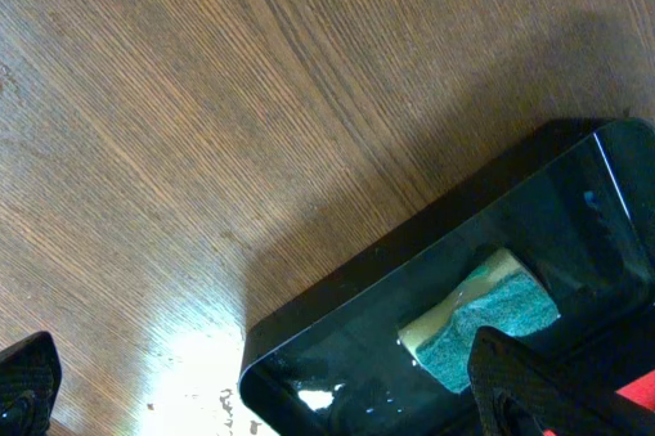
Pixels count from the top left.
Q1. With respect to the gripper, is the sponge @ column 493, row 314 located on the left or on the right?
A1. Should be right.

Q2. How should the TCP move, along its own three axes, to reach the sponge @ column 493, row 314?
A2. You'd move 14.6 cm right, 10.9 cm down and 13.9 cm forward.

